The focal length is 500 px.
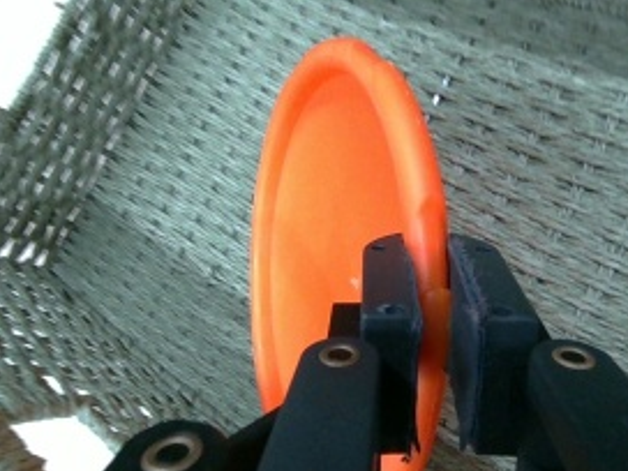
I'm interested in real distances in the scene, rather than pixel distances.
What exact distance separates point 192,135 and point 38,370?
0.149 metres

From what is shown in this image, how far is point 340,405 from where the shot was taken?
6.0 centimetres

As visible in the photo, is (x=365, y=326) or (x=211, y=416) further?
(x=211, y=416)

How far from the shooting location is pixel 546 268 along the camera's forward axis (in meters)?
0.196

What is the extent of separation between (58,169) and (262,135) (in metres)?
0.126

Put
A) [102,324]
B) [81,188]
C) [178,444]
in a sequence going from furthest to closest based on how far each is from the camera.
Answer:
[81,188] → [102,324] → [178,444]

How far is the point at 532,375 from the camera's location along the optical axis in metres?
0.064

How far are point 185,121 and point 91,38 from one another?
0.210ft

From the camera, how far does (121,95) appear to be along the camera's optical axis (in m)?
0.320

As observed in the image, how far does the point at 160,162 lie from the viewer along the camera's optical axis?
31.4cm

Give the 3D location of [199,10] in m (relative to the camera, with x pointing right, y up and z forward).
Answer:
(-0.070, 0.141, 0.324)

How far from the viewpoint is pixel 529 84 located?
213mm

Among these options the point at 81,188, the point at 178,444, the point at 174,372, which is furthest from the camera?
the point at 81,188

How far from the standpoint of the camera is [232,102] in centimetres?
29.7

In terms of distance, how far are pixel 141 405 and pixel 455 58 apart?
217 millimetres

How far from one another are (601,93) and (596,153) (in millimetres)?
26

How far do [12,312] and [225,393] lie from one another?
0.110m

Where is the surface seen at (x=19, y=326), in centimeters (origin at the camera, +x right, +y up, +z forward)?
(-13.7, -4.3, 25.3)

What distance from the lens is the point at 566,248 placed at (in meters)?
0.194

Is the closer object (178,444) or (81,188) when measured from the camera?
(178,444)

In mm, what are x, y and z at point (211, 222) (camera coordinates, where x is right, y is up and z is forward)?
(-56, 7, 287)

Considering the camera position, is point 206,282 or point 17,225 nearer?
point 206,282

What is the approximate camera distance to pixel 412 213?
0.098 meters
